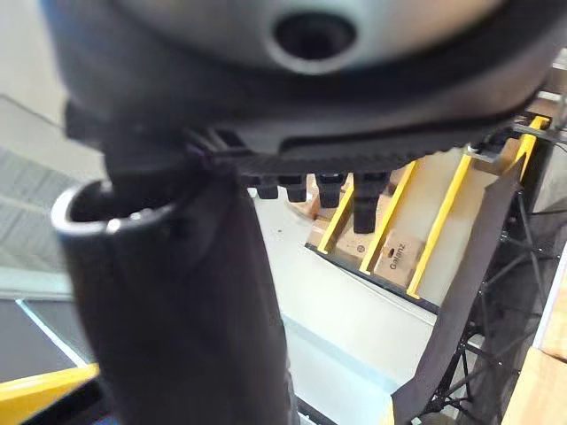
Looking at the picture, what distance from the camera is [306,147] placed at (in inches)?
2.42

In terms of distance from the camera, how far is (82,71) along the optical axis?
1.95 inches

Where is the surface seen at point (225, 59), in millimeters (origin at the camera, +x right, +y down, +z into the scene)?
(-11, -28, 48)

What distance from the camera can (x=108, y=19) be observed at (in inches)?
1.78

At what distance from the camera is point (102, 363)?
0.207 feet

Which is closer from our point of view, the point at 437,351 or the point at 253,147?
the point at 253,147

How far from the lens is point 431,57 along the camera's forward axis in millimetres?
48

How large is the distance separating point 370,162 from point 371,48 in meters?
0.027

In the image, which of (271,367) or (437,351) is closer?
(271,367)

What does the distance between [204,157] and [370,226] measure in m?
0.104

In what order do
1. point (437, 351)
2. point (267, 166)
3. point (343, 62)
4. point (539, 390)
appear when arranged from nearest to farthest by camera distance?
point (343, 62), point (267, 166), point (539, 390), point (437, 351)

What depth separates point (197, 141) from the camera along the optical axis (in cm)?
5.7

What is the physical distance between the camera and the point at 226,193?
2.43 inches

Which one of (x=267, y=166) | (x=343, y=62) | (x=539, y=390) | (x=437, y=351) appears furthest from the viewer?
(x=437, y=351)

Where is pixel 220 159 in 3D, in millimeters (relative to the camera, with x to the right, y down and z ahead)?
(-16, -13, 62)

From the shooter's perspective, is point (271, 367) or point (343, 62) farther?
point (271, 367)

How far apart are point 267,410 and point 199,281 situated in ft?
0.154

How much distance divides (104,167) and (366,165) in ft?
0.202

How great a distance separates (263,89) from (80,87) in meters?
0.035

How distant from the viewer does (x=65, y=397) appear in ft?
0.388

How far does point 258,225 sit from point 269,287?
20mm

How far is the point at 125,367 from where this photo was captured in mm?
63

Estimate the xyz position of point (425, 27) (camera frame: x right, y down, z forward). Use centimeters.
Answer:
(2.3, -3.2, 4.5)
